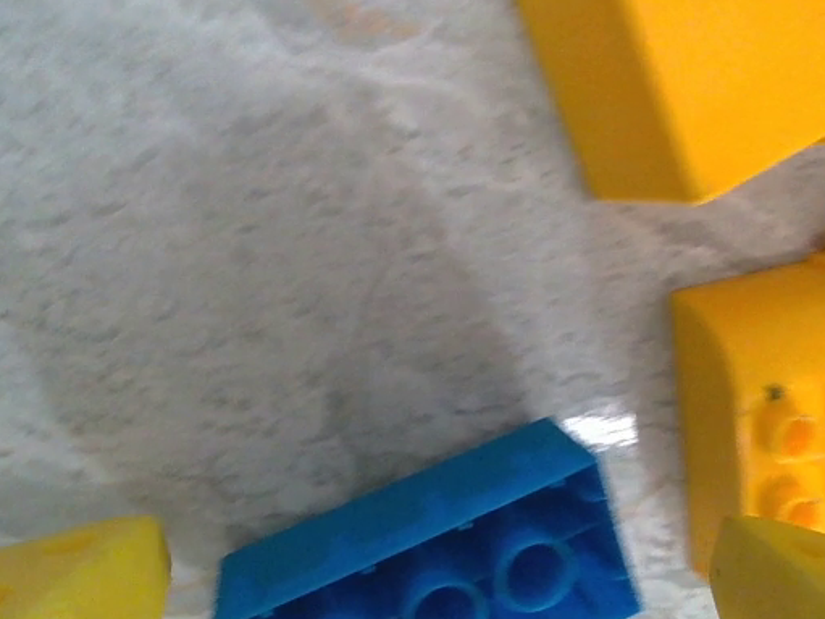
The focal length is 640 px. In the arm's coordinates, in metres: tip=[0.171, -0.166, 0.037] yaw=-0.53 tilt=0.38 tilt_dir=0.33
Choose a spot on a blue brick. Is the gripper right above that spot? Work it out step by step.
Blue brick: at (423, 589)
Where the gripper would land: (427, 528)
Offset right in the picture ≈ -0.002 m
Offset up in the picture ≈ -0.009 m
Picture right, in the arm's axes = (cos(yaw), sin(yaw)) = (cos(-0.53), sin(-0.53)) = (0.863, -0.506)
Picture up, in the arm's axes = (-sin(yaw), cos(yaw)) = (0.506, 0.863)
Move = offset right × picture right + offset up × picture up = -0.002 × (0.863, -0.506) + (-0.009) × (0.506, 0.863) = (-0.006, -0.007) m
Target = tip + move = (0.171, -0.166) + (-0.006, -0.007) = (0.165, -0.173) m
Length of the move = √((-0.006)² + (-0.007)²) = 0.009 m
Lined up (within 0.02 m)? 0.009 < 0.02, so yes
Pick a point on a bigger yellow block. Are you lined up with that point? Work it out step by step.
Bigger yellow block: at (699, 55)
Where the gripper would land: (427, 528)
Offset right in the picture ≈ 0.034 m
Offset up in the picture ≈ 0.069 m
Picture right, in the arm's axes = (cos(yaw), sin(yaw)) = (cos(-0.53), sin(-0.53)) = (0.863, -0.506)
Picture up, in the arm's axes = (-sin(yaw), cos(yaw)) = (0.506, 0.863)
Move = offset right × picture right + offset up × picture up = 0.034 × (0.863, -0.506) + 0.069 × (0.506, 0.863) = (0.064, 0.042) m
Target = tip + move = (0.171, -0.166) + (0.064, 0.042) = (0.235, -0.124) m
Length of the move = √(0.064² + 0.042²) = 0.077 m
Lined up (within 0.02 m)? 0.077 ≥ 0.02, so no
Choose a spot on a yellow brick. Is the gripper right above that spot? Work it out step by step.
Yellow brick: at (787, 409)
Where the gripper would land: (427, 528)
Offset right in the picture ≈ 0.064 m
Offset up in the picture ≈ 0.015 m
Picture right, in the arm's axes = (cos(yaw), sin(yaw)) = (cos(-0.53), sin(-0.53)) = (0.863, -0.506)
Picture up, in the arm's axes = (-sin(yaw), cos(yaw)) = (0.506, 0.863)
Move = offset right × picture right + offset up × picture up = 0.064 × (0.863, -0.506) + 0.015 × (0.506, 0.863) = (0.063, -0.019) m
Target = tip + move = (0.171, -0.166) + (0.063, -0.019) = (0.234, -0.185) m
Length of the move = √(0.063² + (-0.019)²) = 0.066 m
Lined up (within 0.02 m)? 0.066 ≥ 0.02, so no
